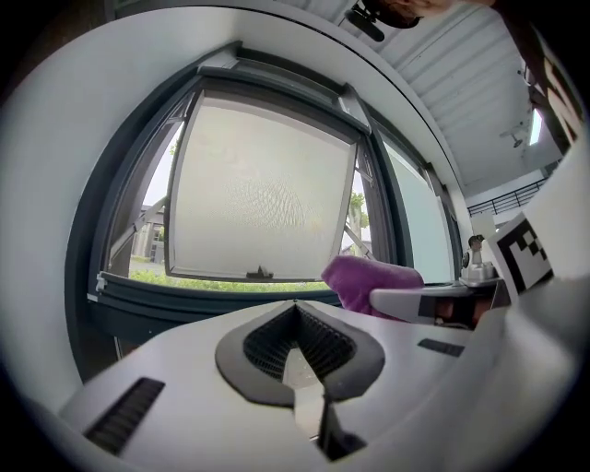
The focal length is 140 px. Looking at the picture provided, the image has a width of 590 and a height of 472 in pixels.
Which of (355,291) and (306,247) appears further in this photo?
(306,247)

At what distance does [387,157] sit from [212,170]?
76.4cm

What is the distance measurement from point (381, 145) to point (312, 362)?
32.43 inches

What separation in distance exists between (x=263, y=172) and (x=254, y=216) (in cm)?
18.1

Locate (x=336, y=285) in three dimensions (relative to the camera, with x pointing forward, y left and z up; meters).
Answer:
(0.168, -0.054, -0.065)

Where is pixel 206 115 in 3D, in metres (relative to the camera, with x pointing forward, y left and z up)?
(0.406, 0.360, 0.482)

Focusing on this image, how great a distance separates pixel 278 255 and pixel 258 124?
57.7 centimetres

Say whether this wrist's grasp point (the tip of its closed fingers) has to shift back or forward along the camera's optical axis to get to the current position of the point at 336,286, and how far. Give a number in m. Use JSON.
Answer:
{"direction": "forward", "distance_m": 0.058}

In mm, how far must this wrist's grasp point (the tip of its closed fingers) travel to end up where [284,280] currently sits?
540

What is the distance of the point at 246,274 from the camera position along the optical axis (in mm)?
570

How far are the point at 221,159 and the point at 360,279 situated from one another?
1.943ft

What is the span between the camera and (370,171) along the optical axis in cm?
56.2

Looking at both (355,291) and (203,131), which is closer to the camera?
(355,291)

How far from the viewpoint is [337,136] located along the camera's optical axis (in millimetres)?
620

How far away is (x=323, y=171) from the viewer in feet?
2.074

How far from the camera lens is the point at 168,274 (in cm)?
43.1

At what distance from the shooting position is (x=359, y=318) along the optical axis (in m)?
0.075

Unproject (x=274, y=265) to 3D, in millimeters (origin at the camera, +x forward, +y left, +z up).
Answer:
(610, 92, -137)

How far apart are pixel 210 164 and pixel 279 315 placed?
582 mm

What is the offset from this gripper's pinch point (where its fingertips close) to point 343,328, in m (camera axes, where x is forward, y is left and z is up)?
(-0.043, -0.019, 0.001)

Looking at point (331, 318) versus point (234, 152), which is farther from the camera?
point (234, 152)

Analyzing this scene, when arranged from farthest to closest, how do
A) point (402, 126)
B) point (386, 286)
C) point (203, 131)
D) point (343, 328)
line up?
point (402, 126), point (203, 131), point (386, 286), point (343, 328)

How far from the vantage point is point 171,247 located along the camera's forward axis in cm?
43.8

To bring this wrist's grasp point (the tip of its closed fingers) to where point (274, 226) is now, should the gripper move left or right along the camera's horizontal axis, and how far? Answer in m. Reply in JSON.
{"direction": "left", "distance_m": 0.095}

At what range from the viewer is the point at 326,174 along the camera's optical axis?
643mm

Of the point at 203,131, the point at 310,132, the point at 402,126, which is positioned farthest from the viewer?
the point at 402,126

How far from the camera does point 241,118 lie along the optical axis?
0.460m
